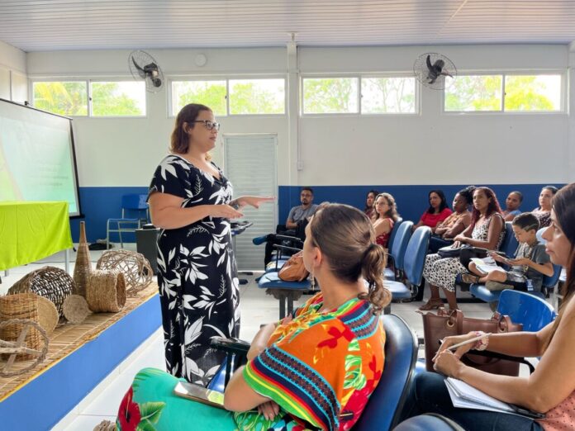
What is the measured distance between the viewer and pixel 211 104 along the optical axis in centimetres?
754

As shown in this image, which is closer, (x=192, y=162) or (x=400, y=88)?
(x=192, y=162)

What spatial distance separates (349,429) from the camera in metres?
1.10

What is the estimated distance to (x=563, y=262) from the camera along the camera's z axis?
49.6 inches

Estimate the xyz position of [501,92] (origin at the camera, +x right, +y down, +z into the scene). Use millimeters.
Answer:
(3505, -2019, 7340)

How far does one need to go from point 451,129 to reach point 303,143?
2.42 meters

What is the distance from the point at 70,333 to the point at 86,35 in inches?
223

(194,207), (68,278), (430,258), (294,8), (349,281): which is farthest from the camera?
(294,8)

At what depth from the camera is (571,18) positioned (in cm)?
614

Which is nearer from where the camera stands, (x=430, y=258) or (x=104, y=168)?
(x=430, y=258)

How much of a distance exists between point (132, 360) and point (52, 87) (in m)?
6.42

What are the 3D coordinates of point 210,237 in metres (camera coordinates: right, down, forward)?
(-0.32, 0.09, 1.84)

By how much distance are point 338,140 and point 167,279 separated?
19.3ft

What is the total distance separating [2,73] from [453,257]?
23.5ft

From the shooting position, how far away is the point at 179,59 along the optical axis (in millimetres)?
7348

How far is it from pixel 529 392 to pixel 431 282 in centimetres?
322

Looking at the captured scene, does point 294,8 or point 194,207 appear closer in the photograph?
point 194,207

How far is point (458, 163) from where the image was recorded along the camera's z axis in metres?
7.34

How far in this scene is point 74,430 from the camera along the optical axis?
2.10 meters

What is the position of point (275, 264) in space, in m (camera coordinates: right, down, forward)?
(-0.10, 0.39, 3.61)

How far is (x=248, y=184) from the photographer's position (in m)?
7.38

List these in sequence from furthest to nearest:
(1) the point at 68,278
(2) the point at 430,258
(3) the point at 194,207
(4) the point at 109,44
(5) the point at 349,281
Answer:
(4) the point at 109,44
(2) the point at 430,258
(1) the point at 68,278
(3) the point at 194,207
(5) the point at 349,281

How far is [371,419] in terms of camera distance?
3.43ft
